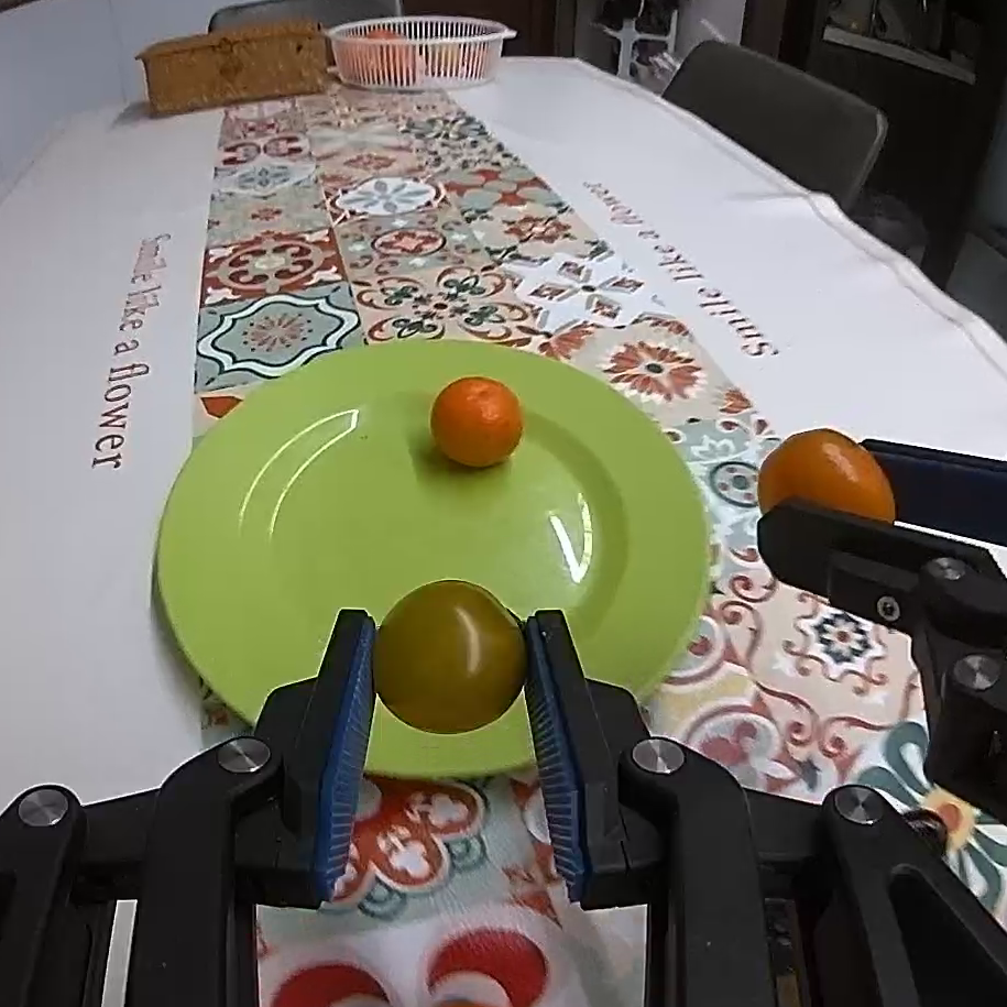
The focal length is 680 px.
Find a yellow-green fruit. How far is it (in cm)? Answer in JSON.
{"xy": [447, 660], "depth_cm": 10.9}
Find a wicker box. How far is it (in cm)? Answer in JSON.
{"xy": [282, 59], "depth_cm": 78.3}
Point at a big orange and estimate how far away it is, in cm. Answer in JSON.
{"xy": [820, 467], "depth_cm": 13.3}
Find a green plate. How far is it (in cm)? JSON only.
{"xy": [319, 501], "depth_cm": 28.6}
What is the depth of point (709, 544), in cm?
25.1
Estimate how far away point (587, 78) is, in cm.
91.7
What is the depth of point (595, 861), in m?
0.067
